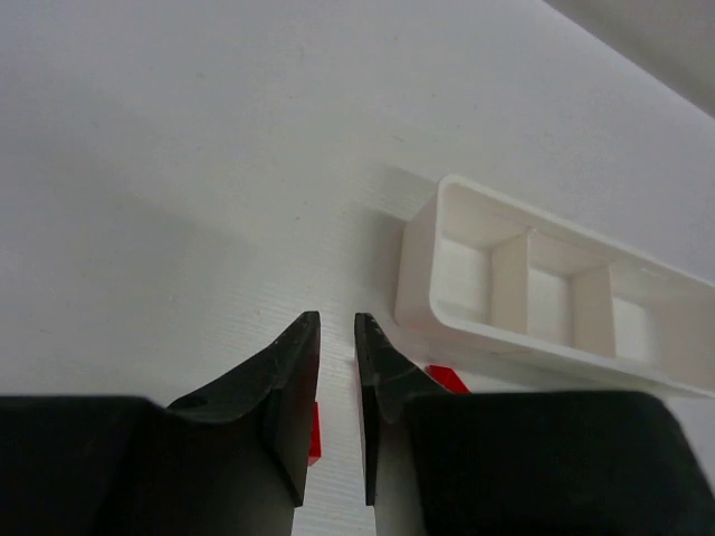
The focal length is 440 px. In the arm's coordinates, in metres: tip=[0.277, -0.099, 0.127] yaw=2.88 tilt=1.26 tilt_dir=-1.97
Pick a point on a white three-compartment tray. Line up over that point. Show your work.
White three-compartment tray: at (505, 278)
Where the gripper would land: (265, 367)
Gap right in the image ≈ 0.169 m
Gap up in the image ≈ 0.070 m
Image right, in the arm's axes = (cos(yaw), sin(yaw)) = (cos(2.88), sin(2.88)) = (-0.966, 0.259)
Image up, in the arm's axes = (-sin(yaw), cos(yaw)) = (-0.259, -0.966)
Move = gap right · image right + gap up · image up = 0.169 · (-0.966, 0.259) + 0.070 · (-0.259, -0.966) = (-0.181, -0.024) m
New position = tip + move = (0.277, -0.099) + (-0.181, -0.024) = (0.096, -0.123) m
Length of the move = √((-0.181)² + (-0.024)²) = 0.183 m
Lined up before the move (within 0.02 m)? 0.183 ≥ 0.02, so no
